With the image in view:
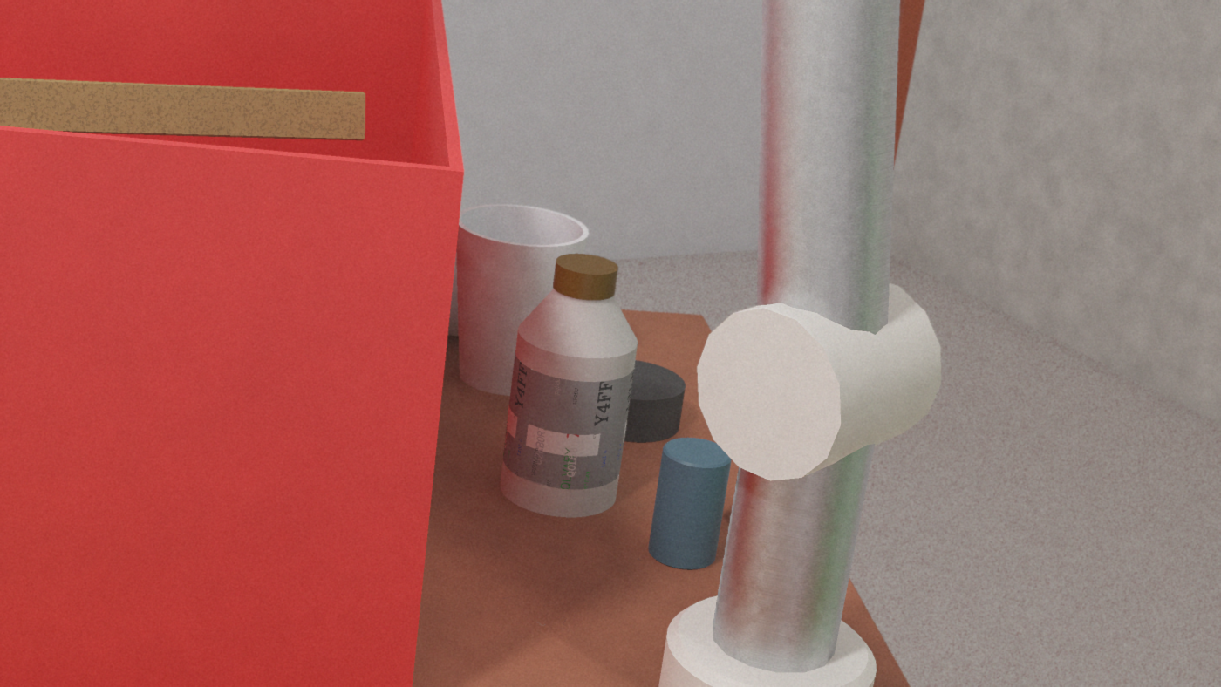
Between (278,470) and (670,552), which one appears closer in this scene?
(278,470)

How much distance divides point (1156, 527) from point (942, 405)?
51.7 centimetres

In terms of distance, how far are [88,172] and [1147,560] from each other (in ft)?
8.321

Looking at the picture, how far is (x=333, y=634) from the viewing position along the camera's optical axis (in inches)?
27.29

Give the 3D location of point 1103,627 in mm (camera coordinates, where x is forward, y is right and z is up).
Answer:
(2672, 717, -413)

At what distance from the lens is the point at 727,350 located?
0.673 meters

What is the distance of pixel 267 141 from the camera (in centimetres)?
102.3

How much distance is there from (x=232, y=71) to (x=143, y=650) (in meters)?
0.415

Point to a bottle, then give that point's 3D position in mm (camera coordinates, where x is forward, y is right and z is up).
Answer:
(569, 394), at (867, -19, -24)

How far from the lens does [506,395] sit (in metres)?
1.023

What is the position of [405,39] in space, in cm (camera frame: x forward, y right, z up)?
(101.0, -11.3, 16.7)

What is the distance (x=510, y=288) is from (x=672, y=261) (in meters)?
3.042

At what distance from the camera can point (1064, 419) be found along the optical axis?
11.257 feet

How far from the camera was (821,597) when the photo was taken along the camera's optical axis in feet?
2.300

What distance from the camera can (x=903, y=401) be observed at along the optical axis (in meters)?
0.680

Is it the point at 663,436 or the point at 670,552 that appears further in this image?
the point at 663,436

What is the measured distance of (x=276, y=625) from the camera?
68.9 cm

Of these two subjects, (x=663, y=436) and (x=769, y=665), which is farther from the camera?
(x=663, y=436)
